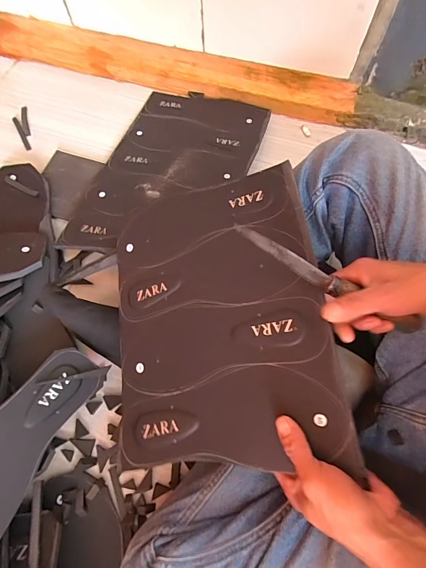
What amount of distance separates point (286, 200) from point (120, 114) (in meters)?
0.494

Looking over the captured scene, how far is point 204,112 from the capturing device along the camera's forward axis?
68.1 centimetres

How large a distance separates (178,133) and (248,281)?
40.2 centimetres

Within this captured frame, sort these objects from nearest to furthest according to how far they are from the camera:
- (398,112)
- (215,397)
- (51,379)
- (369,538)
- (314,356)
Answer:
(369,538) → (314,356) → (215,397) → (51,379) → (398,112)

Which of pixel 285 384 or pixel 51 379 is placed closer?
pixel 285 384

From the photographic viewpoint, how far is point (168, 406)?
0.380m

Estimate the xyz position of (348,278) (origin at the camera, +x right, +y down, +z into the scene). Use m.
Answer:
(0.138, -0.005, 0.335)

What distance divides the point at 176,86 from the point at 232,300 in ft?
1.847

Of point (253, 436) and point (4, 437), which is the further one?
point (4, 437)

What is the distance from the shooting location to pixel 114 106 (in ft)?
2.329

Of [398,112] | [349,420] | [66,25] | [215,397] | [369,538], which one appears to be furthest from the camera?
[66,25]

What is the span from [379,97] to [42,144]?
0.682 m

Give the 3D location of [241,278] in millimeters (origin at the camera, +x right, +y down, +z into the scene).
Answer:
(34, -7, 395)

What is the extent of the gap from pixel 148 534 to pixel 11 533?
0.559ft

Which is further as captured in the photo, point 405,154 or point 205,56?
point 205,56

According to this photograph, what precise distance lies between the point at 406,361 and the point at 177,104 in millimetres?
637

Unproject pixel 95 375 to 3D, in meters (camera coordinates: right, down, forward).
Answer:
(-0.157, 0.122, 0.441)

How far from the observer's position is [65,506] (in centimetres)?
41.6

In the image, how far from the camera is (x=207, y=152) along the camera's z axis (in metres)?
0.615

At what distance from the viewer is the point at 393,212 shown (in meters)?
0.375

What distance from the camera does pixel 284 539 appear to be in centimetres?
30.9

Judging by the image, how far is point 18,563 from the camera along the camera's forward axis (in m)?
0.356

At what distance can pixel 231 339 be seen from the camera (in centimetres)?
37.5
